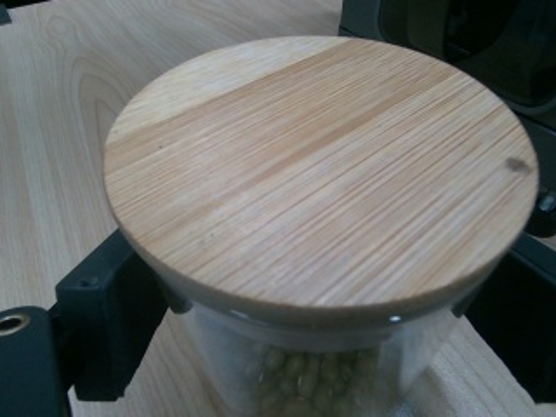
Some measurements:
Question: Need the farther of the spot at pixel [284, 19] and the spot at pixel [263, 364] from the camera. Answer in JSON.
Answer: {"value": "spot at pixel [284, 19]"}

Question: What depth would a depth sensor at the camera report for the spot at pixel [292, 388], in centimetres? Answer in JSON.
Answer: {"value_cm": 6.4}

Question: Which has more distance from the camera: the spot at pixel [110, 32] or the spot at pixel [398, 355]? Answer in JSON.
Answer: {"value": "spot at pixel [110, 32]"}

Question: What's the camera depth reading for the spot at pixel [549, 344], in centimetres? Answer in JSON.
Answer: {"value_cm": 6.7}

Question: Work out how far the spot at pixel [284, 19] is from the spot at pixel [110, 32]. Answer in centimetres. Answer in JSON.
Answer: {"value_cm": 17.4}

